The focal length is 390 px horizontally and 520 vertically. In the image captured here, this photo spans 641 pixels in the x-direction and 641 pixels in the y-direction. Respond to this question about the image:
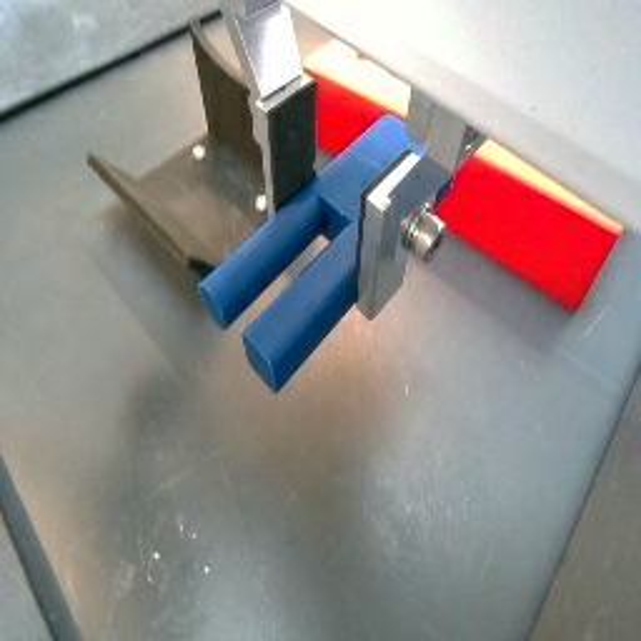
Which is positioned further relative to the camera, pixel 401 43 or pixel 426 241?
pixel 426 241

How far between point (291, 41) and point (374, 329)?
0.454ft

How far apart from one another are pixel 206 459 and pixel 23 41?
1.262 ft

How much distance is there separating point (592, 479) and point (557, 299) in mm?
87

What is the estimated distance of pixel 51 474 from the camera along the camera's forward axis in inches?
7.71

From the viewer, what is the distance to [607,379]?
21.5cm

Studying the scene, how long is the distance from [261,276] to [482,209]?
0.571 ft

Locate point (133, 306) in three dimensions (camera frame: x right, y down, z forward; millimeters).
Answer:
(-115, -7, 250)

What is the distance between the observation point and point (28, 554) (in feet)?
0.582

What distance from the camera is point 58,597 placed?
16.8 cm

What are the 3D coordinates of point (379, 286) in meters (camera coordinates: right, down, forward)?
(0.020, -0.008, 0.121)

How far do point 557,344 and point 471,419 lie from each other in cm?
6.9

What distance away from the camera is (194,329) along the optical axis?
240mm

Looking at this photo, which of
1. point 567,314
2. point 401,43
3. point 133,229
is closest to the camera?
point 401,43

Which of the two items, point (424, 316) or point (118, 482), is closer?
point (118, 482)

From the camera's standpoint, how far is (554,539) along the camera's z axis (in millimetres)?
175

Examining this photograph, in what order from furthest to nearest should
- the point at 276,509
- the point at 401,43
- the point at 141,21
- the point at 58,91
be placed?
1. the point at 141,21
2. the point at 58,91
3. the point at 276,509
4. the point at 401,43

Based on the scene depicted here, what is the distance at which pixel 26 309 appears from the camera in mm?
252

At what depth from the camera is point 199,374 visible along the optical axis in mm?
224

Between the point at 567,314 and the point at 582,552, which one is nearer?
the point at 582,552

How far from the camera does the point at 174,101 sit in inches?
14.94

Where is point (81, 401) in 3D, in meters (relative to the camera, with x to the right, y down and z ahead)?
(-0.129, 0.034, 0.216)

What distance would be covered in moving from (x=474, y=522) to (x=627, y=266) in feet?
0.594
